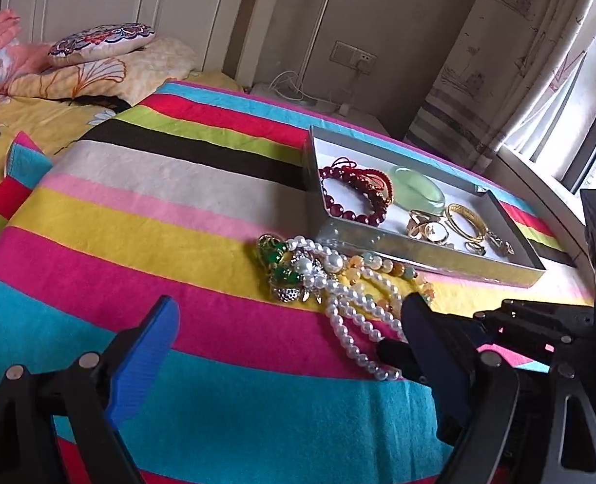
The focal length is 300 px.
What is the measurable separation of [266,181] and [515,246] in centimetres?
32.3

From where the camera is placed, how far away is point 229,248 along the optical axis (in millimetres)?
198

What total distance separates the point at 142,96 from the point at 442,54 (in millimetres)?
1127

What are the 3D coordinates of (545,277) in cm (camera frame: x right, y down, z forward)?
(35.6, 6.0, 32.3)

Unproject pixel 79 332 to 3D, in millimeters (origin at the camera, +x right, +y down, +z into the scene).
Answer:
(-112, 49, 120)

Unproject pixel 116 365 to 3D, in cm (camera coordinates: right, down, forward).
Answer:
(-5.1, 3.6, 6.9)

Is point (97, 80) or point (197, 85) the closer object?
point (197, 85)

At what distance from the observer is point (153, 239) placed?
0.180m

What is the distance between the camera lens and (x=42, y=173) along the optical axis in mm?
304

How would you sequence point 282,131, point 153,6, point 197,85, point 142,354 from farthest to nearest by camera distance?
point 153,6, point 197,85, point 282,131, point 142,354

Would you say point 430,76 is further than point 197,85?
Yes

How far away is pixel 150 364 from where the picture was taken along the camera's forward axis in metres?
0.087

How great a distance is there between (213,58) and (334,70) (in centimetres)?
46.8

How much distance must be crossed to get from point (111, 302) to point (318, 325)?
0.395 ft

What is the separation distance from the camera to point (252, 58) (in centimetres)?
94.0

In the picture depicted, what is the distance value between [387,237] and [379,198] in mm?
78

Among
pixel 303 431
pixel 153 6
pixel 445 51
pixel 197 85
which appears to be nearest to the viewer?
pixel 303 431

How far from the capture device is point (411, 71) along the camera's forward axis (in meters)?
1.013

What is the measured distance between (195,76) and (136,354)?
1.032 m

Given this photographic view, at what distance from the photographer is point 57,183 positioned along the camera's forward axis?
179 mm

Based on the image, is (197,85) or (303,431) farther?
(197,85)

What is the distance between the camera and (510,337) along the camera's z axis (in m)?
0.137

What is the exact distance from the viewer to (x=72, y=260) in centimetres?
14.6
